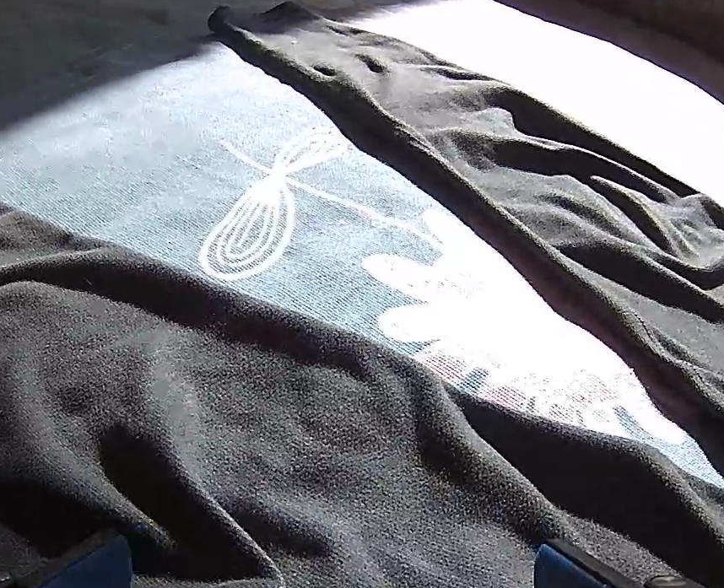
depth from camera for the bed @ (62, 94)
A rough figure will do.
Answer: ~15in
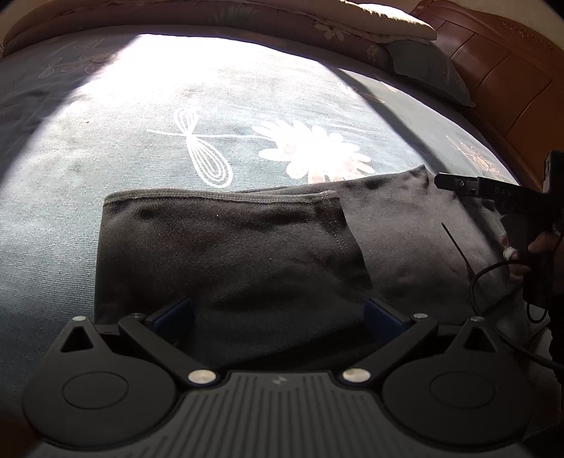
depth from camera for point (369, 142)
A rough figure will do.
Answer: ~14in
